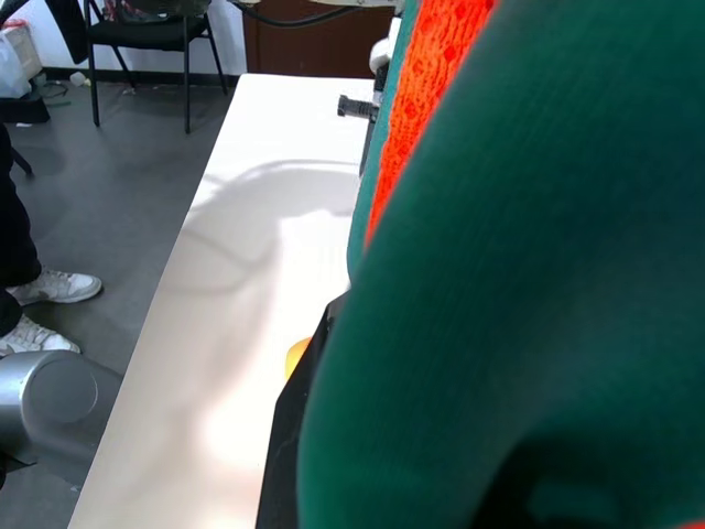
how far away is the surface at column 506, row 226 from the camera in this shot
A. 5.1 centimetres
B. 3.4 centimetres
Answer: A.
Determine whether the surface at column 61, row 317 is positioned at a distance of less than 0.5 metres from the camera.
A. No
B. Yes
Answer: A.
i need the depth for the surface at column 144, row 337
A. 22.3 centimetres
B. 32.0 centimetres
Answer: B.
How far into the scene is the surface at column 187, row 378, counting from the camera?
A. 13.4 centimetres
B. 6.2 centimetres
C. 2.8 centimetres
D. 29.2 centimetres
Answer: D.
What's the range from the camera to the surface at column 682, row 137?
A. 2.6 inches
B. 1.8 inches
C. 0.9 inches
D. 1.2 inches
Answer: B.
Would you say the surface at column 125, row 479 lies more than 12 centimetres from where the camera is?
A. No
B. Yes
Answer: B.
